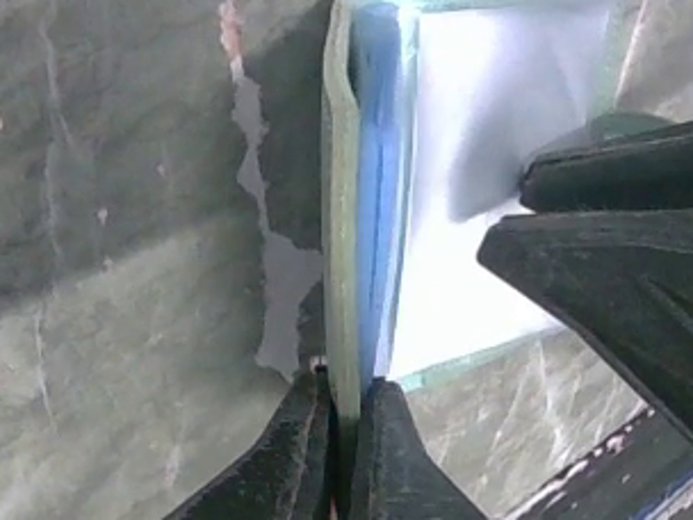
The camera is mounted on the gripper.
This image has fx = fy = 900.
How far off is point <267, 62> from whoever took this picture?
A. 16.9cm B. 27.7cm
A.
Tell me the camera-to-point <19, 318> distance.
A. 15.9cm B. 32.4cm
A.
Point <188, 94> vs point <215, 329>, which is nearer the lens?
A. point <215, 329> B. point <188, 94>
B.
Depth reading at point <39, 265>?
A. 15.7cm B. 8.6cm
A.
